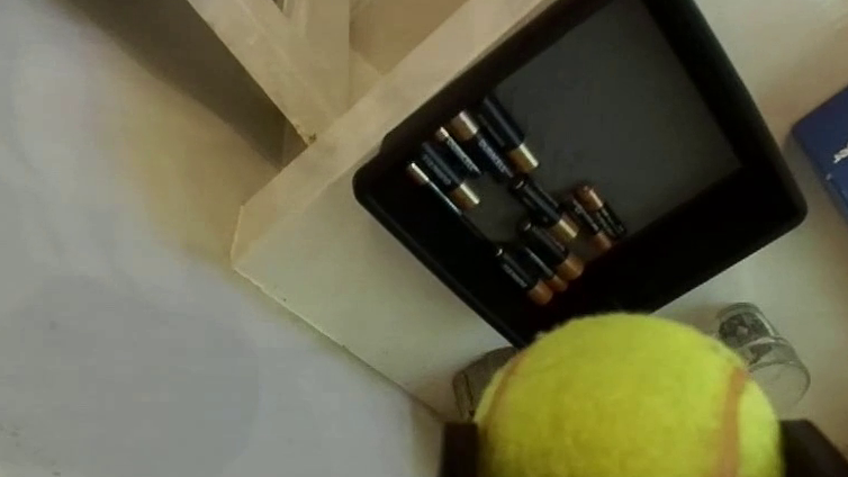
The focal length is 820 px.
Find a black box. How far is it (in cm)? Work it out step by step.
Position in the image: (616, 84)
Opposite edges: (423, 263), (736, 74)
Size in the image = sqrt((736 - 423)**2 + (263 - 74)**2) = 366 px
True size ~ 16.8 cm
Distance = focal length * true size / size in the image = 820 * 16.8 / 366 = 37.6 cm
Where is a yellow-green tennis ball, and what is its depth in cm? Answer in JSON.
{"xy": [632, 467], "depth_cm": 14.2}
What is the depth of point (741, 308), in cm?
52.6
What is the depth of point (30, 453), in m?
0.303
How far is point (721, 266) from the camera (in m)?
0.443
